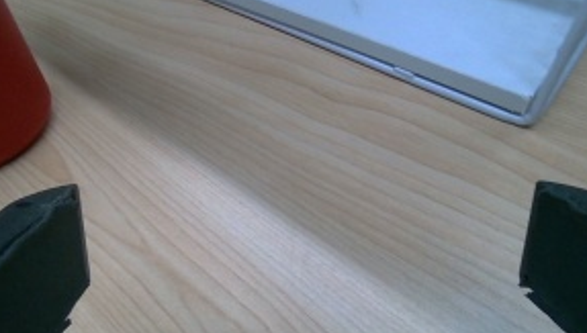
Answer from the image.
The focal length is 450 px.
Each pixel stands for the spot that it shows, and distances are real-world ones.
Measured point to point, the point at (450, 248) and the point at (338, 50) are twelve centimetres apart.
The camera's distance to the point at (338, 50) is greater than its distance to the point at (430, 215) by six centimetres.
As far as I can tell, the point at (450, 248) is sixteen centimetres from the camera.
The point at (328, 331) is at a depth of fourteen centimetres.
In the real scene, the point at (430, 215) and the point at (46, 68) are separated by twenty-one centimetres, point to point.
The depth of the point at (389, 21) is twenty-two centimetres.
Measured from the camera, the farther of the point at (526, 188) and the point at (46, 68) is the point at (46, 68).
